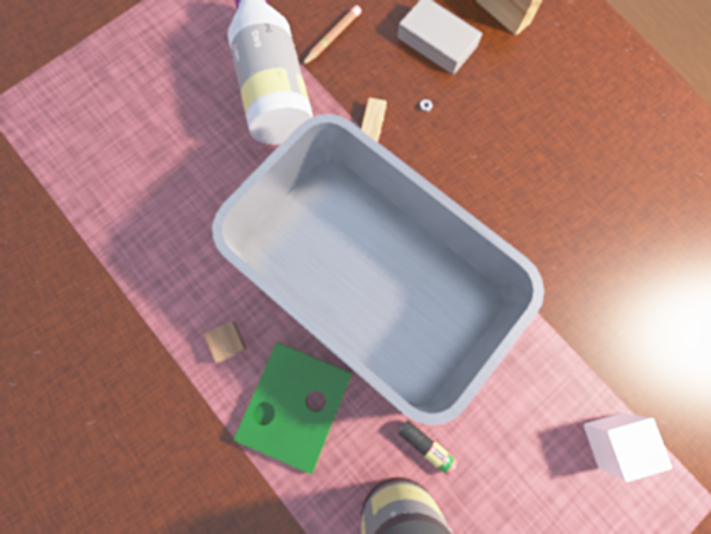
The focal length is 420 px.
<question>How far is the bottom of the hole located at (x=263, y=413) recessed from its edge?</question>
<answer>Roughly 0.8 cm</answer>
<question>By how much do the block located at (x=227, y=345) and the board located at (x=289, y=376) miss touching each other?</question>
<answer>Roughly 2.2 cm</answer>
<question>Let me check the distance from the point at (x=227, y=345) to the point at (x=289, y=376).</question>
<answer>Roughly 5.8 cm</answer>
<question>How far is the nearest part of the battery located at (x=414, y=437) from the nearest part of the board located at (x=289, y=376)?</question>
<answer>Roughly 5.2 cm</answer>
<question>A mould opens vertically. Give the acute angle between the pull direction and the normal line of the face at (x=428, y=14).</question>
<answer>Roughly 0 degrees</answer>
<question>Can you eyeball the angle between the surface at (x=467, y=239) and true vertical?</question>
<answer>Roughly 0 degrees</answer>
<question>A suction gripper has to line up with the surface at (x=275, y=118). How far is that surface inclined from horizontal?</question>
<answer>Roughly 90 degrees</answer>
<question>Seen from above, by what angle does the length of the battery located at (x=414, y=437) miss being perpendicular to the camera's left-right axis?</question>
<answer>Roughly 53 degrees</answer>
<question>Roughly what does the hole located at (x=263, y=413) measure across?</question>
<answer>Roughly 1.8 cm</answer>
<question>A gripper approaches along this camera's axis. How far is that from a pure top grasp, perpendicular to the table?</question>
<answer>Roughly 12 degrees</answer>
